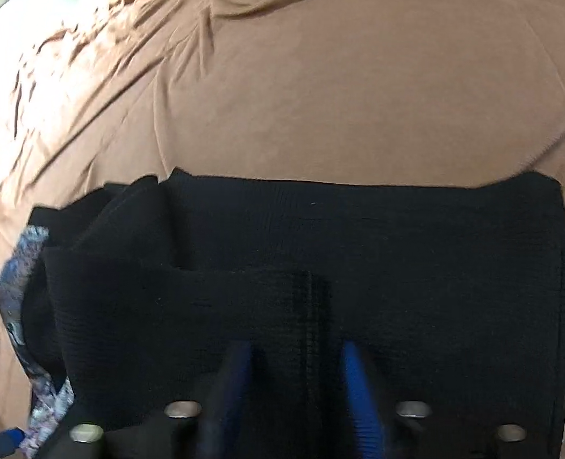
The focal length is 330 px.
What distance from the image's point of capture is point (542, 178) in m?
0.119

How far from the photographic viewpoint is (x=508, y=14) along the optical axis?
0.158m

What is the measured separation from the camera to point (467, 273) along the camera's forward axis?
0.419 feet

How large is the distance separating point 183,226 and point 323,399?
0.121 m

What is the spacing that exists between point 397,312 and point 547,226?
0.081m

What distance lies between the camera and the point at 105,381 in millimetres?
130

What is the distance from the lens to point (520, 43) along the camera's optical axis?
0.147m

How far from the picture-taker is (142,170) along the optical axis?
0.772 feet

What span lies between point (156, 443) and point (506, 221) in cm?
15.5

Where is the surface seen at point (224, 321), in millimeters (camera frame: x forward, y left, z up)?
(140, 25, -39)

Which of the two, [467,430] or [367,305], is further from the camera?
[367,305]

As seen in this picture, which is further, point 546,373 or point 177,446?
point 546,373

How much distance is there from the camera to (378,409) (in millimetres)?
80

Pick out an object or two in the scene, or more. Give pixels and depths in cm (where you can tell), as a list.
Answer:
- rust-brown fleece blanket [356,79]
- black ribbed knit garment [356,245]: 15.2 cm

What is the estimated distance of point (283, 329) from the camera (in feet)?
0.439

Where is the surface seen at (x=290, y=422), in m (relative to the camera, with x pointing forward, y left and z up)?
(0.118, -0.003, -0.075)

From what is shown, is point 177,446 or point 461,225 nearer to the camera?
point 177,446

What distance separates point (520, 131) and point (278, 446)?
0.180 meters
